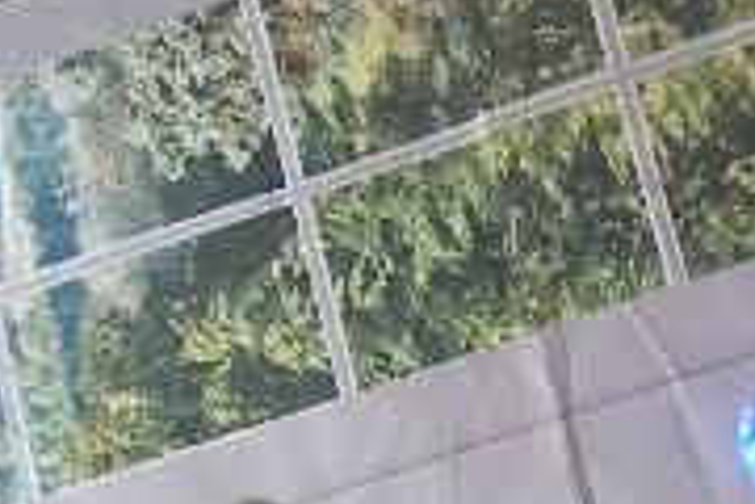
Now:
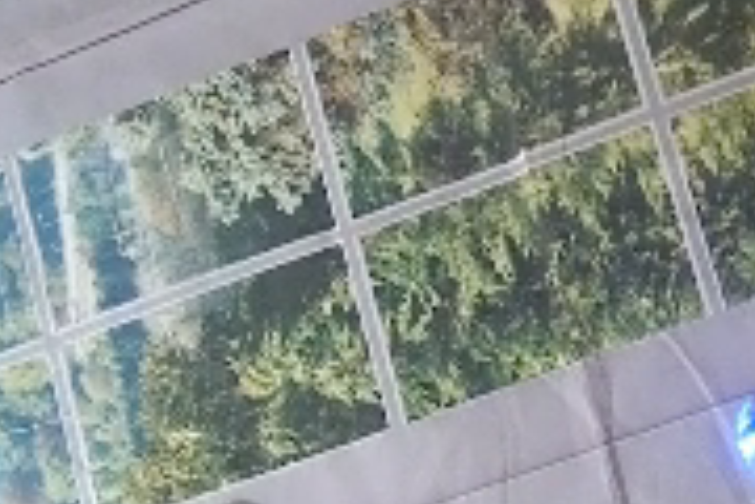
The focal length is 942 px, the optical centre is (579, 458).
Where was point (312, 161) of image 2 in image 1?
[262, 116]
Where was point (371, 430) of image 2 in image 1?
[320, 399]
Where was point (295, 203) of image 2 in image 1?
[245, 161]
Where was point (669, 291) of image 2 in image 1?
[630, 262]
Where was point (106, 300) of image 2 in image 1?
[45, 257]
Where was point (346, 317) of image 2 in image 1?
[296, 280]
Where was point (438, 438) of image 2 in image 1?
[389, 409]
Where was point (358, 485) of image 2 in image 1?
[306, 455]
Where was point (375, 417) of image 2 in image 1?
[324, 386]
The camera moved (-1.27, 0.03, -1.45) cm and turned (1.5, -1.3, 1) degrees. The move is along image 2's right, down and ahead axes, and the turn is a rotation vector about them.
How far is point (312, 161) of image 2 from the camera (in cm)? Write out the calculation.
Match in image 1: (262, 116)
Lens distortion: small, but non-square pixels can throw off triangulation
Depth ≈ 56.9 cm
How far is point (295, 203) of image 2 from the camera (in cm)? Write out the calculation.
Match in image 1: (245, 161)
Lens distortion: small, but non-square pixels can throw off triangulation
Depth ≈ 56.8 cm
